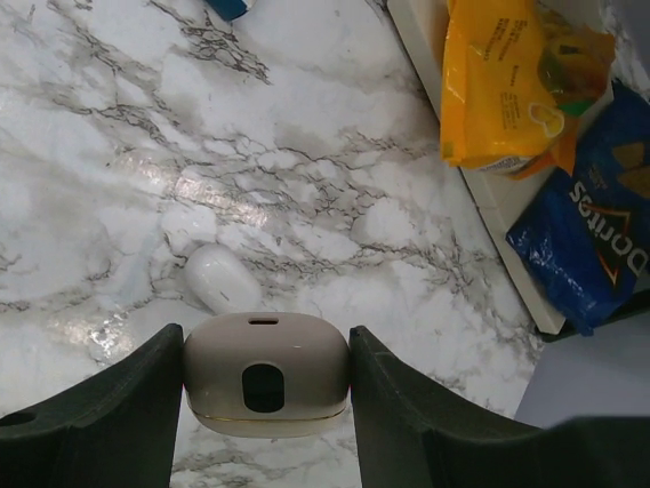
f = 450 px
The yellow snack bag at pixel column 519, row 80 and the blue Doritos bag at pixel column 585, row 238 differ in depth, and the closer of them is the yellow snack bag.
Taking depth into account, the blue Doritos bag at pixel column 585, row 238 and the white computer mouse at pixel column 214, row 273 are 436 mm apart.
